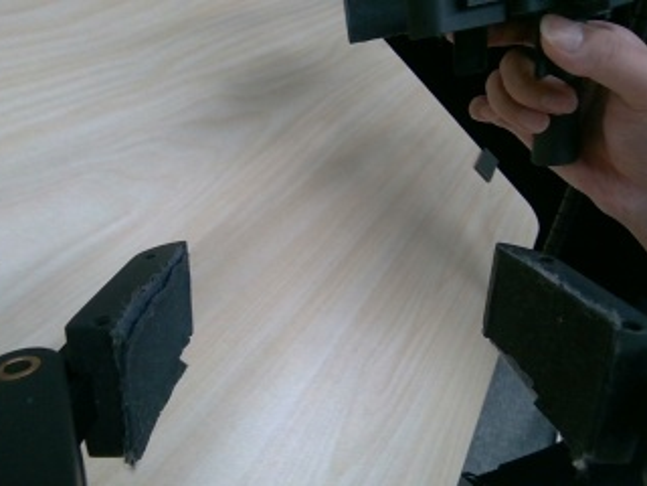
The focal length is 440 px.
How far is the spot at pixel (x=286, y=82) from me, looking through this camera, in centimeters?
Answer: About 32.1 cm.
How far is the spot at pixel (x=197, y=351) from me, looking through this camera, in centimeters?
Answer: About 19.8 cm.
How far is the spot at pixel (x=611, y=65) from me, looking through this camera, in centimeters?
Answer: About 19.7 cm.
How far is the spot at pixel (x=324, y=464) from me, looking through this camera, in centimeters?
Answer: About 20.9 cm.
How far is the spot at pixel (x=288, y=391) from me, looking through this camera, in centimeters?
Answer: About 21.5 cm.
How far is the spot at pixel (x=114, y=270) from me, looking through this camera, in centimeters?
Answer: About 19.2 cm.
